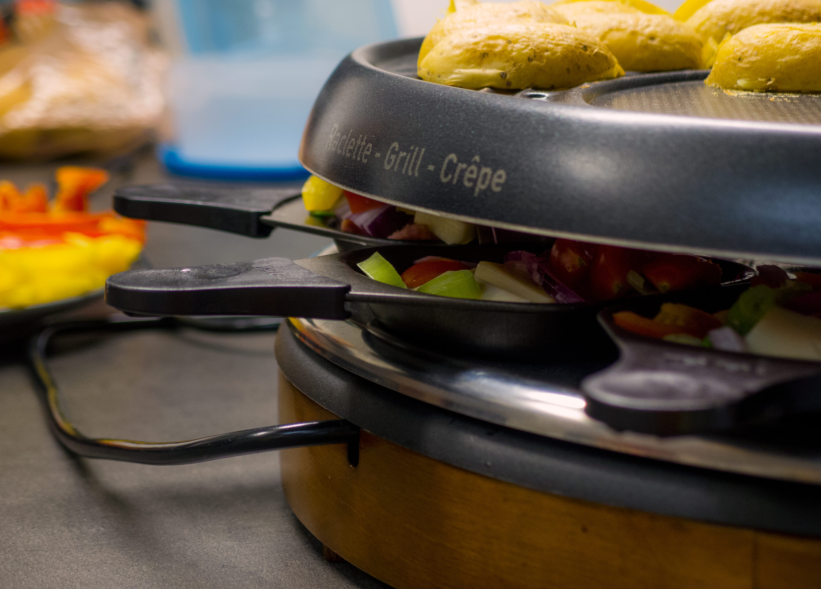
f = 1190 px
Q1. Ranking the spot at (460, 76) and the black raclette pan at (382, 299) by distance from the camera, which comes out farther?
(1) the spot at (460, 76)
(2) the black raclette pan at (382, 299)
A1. (1)

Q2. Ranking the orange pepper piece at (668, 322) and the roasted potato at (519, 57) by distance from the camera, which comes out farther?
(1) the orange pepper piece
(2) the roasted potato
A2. (2)

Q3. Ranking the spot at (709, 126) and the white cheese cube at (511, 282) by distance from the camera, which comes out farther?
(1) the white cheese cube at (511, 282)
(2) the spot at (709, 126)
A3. (1)

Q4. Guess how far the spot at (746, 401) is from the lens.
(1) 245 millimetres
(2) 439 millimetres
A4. (1)

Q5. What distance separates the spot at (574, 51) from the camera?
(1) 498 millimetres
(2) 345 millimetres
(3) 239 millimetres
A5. (2)

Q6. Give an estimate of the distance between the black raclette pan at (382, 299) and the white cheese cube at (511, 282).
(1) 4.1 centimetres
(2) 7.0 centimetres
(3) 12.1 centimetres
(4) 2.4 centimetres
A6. (1)

